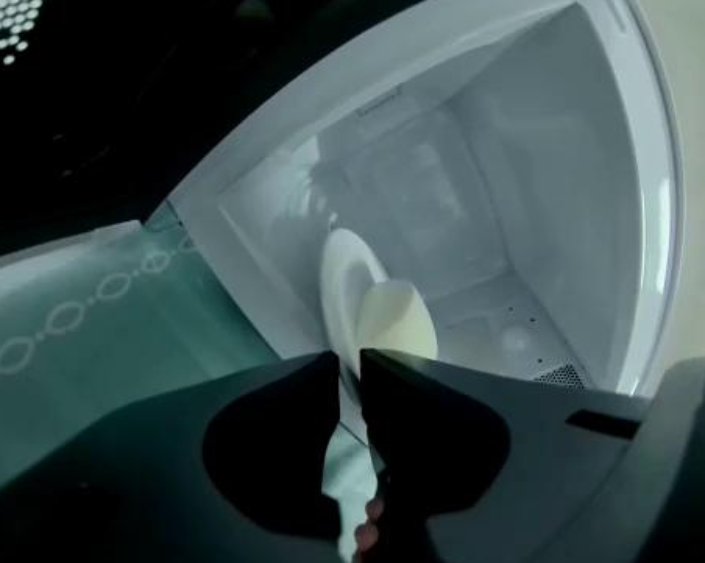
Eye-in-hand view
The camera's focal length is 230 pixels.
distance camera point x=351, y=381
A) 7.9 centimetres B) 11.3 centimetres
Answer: B)
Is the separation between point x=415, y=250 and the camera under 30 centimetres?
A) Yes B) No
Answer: B)
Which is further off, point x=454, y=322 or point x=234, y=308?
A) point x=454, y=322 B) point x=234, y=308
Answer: A)
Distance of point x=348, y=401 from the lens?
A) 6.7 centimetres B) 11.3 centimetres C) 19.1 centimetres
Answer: B)
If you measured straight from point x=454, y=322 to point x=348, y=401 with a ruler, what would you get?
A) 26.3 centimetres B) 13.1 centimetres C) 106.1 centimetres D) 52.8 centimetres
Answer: A)
